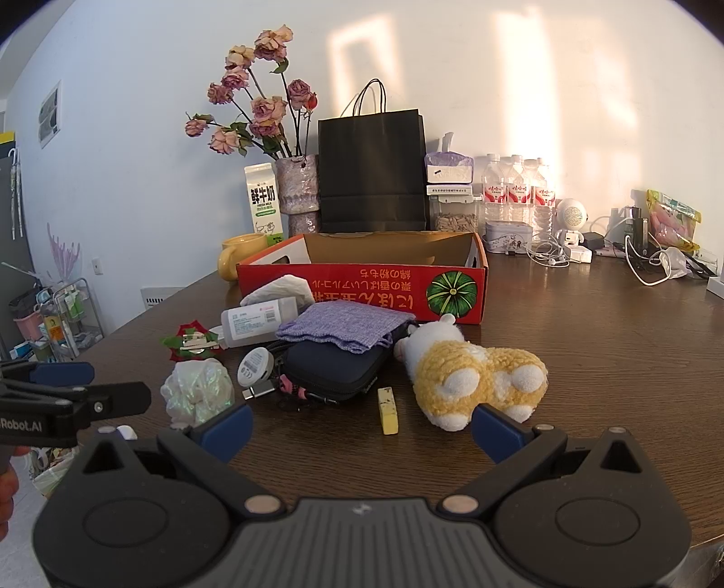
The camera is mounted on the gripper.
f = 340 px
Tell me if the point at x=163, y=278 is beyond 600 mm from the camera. yes
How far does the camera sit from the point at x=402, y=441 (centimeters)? 23.7 cm
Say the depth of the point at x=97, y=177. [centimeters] 107.8 cm
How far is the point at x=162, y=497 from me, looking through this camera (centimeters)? 5.0 cm
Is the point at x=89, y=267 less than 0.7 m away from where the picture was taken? no
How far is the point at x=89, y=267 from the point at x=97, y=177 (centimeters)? 52.0 cm
